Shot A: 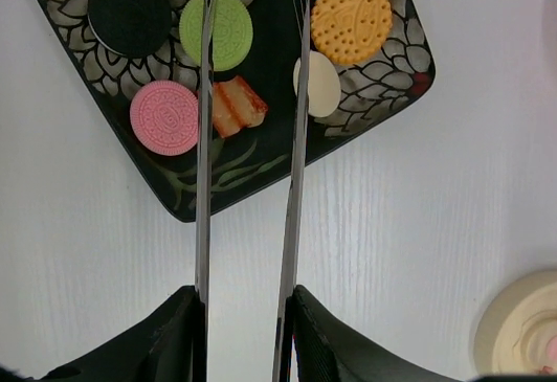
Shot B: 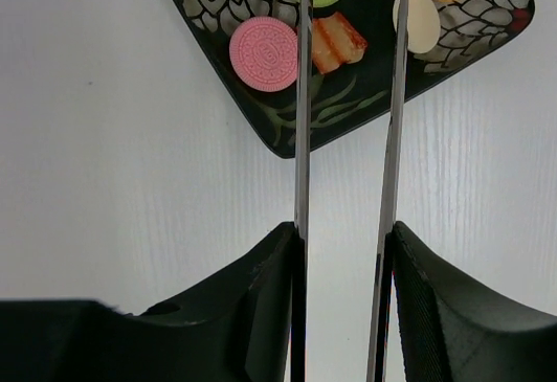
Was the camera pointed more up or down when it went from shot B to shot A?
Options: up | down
up
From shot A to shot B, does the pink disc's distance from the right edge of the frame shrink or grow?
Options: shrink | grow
shrink
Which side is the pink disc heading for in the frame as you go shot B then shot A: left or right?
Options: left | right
left
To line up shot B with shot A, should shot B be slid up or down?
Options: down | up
down
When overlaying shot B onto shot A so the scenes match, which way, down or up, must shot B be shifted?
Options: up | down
down
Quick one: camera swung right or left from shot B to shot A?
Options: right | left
right
